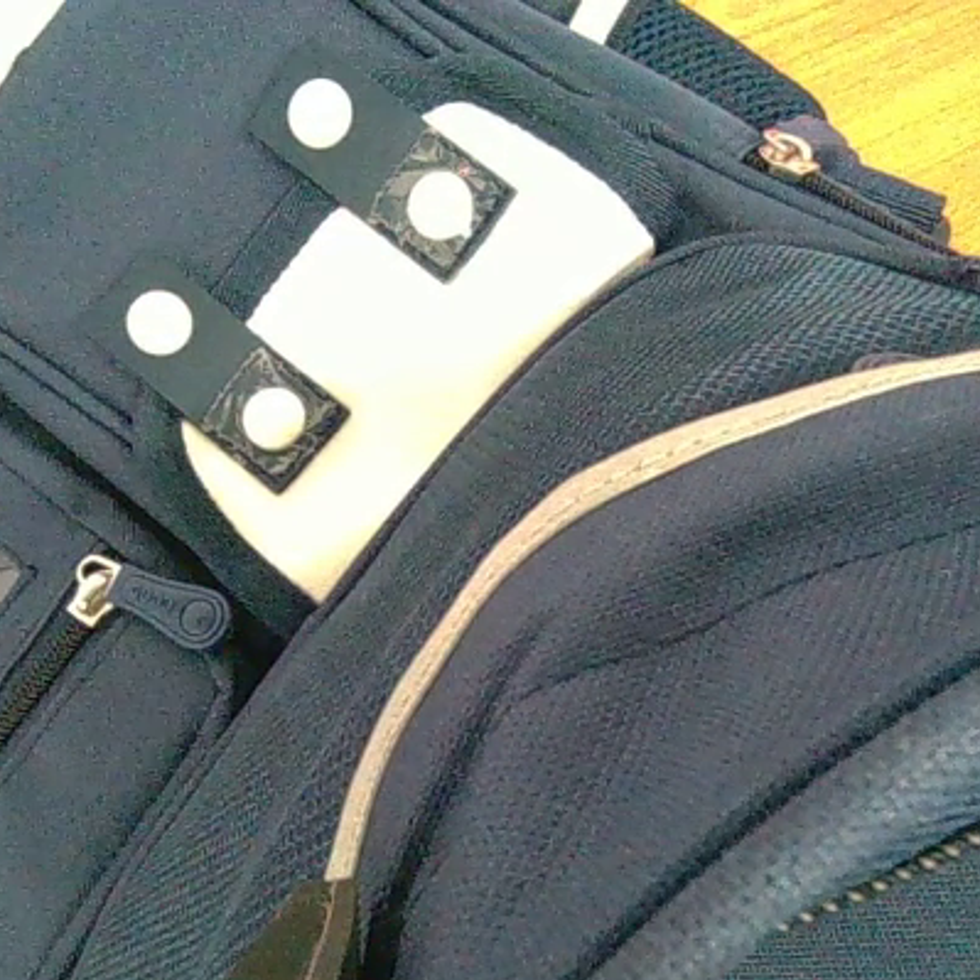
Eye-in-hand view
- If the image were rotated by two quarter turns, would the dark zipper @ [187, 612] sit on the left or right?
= right
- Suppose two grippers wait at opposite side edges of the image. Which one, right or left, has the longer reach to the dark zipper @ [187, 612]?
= right
